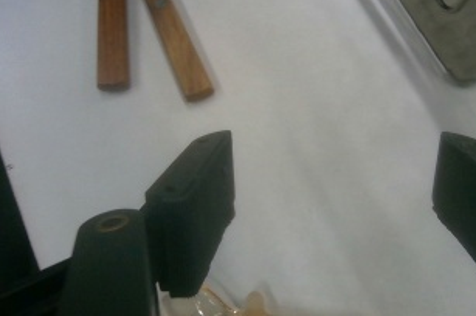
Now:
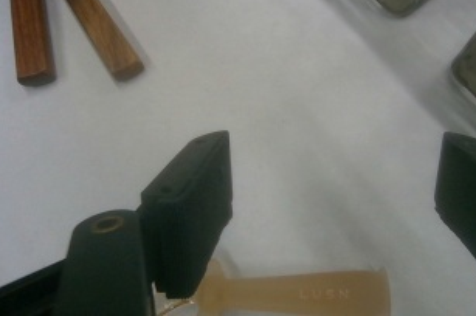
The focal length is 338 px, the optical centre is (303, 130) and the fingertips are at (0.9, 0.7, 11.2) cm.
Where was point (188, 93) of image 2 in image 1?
[251, 125]
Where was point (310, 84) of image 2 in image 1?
[367, 138]
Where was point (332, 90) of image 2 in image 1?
[386, 148]
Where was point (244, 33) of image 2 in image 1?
[311, 74]
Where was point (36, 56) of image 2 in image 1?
[116, 65]
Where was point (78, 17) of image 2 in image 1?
[159, 32]
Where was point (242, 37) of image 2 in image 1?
[309, 78]
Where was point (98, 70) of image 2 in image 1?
[170, 86]
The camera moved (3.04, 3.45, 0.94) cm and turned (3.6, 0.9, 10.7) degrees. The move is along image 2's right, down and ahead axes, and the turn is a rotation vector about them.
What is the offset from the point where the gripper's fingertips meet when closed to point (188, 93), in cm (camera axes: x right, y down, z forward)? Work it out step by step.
In image 1: (251, 125)
Lens distortion: small
Without the rotation = (251, 125) rotated by (-3.6, -0.9, -10.7) degrees = (247, 156)
Disparity in y = 156 - 93 = 63 px
Pixels from centre = 156 - 130 = 26 px
Depth = (focal length * move down - pixels from centre * move ahead) / disparity = (338 * 3.45 - 26 * 0.94) / 63 = (1166.1 - 24.44) / 63 = 1141.66 / 63 = 18.1 cm
Right of the camera = (x - centre x) * depth / focal length = (188 - 303) * 18.1 / 338 = -6.2 cm
Down from the camera = (y - centre y) * depth / focal length = (93 - 130) * 18.1 / 338 = -2.0 cm
Offset = (right, down, depth) - fingertips = (-6.2, -2.0, 18.1) - (0.9, 0.7, 11.2) = (-7.1, -2.7, 6.9) cm
If I closed now, would that point be between the fingertips? no
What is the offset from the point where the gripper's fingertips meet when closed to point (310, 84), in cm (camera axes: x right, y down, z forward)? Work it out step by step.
In image 1: (367, 138)
Lens distortion: small
Without the rotation = (367, 138) rotated by (-3.6, -0.9, -10.7) degrees = (364, 148)
Disparity in y = 148 - 84 = 64 px
Pixels from centre = 148 - 130 = 18 px
Depth = (focal length * move down - pixels from centre * move ahead) / disparity = (338 * 3.45 - 18 * 0.94) / 64 = (1166.1 - 16.92) / 64 = 1149.18 / 64 = 18.0 cm
Right of the camera = (x - centre x) * depth / focal length = (310 - 303) * 18.0 / 338 = 0.4 cm
Down from the camera = (y - centre y) * depth / focal length = (84 - 130) * 18.0 / 338 = -2.4 cm
Offset = (right, down, depth) - fingertips = (0.4, -2.4, 18.0) - (0.9, 0.7, 11.2) = (-0.5, -3.1, 6.8) cm
If I closed now, would that point be between the fingertips? no
